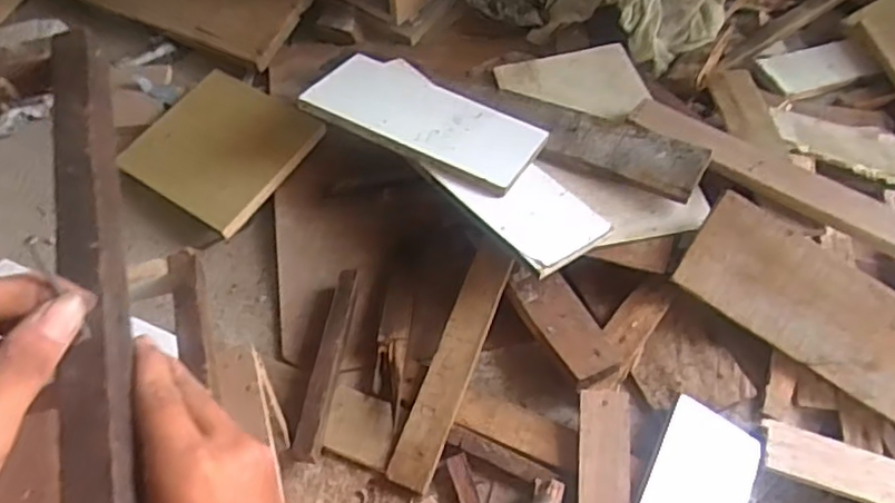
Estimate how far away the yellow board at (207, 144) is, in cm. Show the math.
Edge pixels: (268, 94), (171, 202)
Actual size ≈ 19.6 cm
Size in pixels = sqrt((268 - 171)^2 + (202 - 94)^2) = 145 px
Focal length ≈ 710 px
Depth = focal length * actual size / size in pixels = 710 * 19.6 / 145 = 96.0 cm
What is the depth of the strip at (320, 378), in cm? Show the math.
Edge pixels: (352, 270), (302, 462)
Actual size ≈ 22.1 cm
Size in pixels = sqrt((352 - 302)^2 + (462 - 270)^2) = 198 px
Depth = focal length * actual size / size in pixels = 710 * 22.1 / 198 = 79.2 cm
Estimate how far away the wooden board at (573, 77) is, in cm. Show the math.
Edge pixels: (498, 88), (632, 63)
Actual size ≈ 19.1 cm
Size in pixels = sqrt((632 - 498)^2 + (88 - 63)^2) = 136 px
Depth = focal length * actual size / size in pixels = 710 * 19.1 / 136 = 99.7 cm
